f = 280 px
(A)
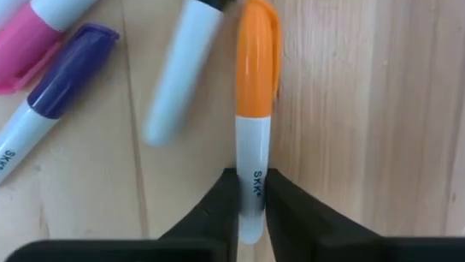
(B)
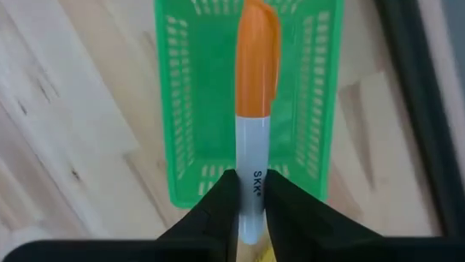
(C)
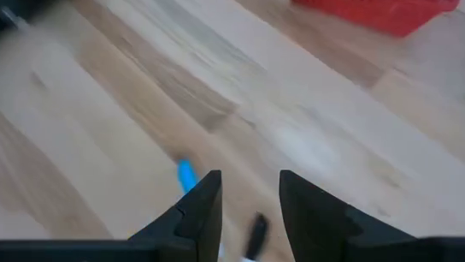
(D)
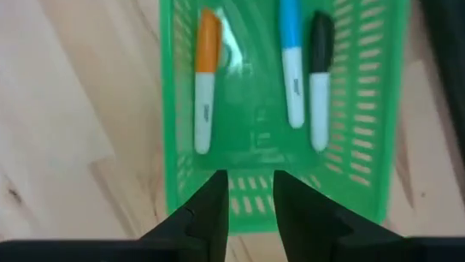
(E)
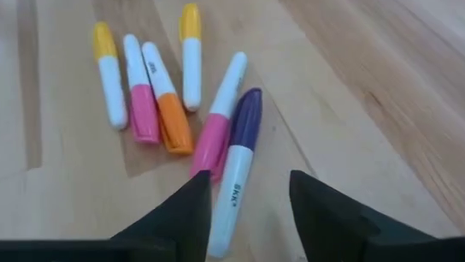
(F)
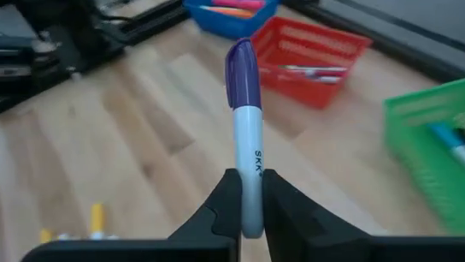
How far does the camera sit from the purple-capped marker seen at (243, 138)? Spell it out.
eleven centimetres
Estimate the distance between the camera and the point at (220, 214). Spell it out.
seven centimetres
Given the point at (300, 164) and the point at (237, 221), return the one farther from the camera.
the point at (300, 164)
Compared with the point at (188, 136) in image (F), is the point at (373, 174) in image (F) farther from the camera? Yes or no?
no
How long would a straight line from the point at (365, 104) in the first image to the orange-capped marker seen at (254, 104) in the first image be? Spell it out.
four centimetres
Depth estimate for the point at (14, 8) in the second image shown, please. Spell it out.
twenty-two centimetres
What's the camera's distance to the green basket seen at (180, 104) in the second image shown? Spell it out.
twenty-one centimetres
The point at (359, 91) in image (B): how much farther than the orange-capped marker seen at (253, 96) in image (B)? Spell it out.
fifteen centimetres
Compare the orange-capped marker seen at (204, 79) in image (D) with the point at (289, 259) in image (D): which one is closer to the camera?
the point at (289, 259) in image (D)
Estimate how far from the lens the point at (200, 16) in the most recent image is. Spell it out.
fifty-one centimetres
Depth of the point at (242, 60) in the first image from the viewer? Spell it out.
eight centimetres
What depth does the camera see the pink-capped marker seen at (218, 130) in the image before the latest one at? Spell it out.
fourteen centimetres
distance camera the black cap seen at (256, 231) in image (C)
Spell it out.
twenty-four centimetres
